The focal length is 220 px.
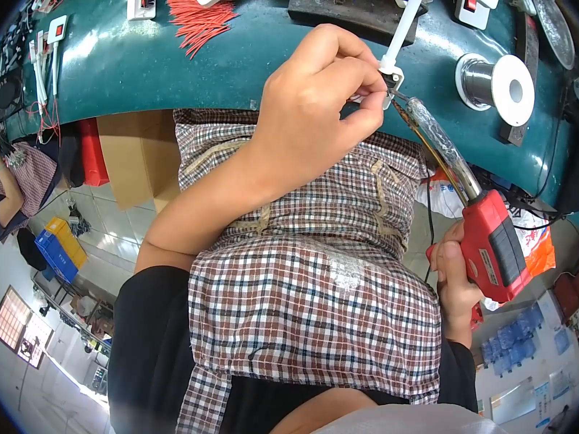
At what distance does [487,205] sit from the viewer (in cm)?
10.1

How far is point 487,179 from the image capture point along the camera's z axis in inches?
12.88

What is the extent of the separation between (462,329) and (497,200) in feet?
0.692

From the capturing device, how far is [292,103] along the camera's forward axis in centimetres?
11.3

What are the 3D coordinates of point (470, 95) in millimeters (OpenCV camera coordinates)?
(185, -125, 146)

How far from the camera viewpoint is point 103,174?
53.8cm

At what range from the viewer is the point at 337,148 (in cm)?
14.6

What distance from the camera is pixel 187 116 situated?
1.055 feet

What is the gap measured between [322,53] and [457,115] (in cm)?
17.3

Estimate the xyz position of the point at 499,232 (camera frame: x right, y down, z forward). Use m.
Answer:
(0.137, 0.010, 0.096)

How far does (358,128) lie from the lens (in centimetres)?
14.4

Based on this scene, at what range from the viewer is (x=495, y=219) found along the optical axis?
0.098m

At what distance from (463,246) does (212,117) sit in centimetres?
35.0

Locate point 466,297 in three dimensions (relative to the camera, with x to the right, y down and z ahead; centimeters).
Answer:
(16.4, 7.6, 14.8)

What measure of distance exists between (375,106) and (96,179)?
0.876 metres

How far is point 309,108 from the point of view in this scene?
111 millimetres
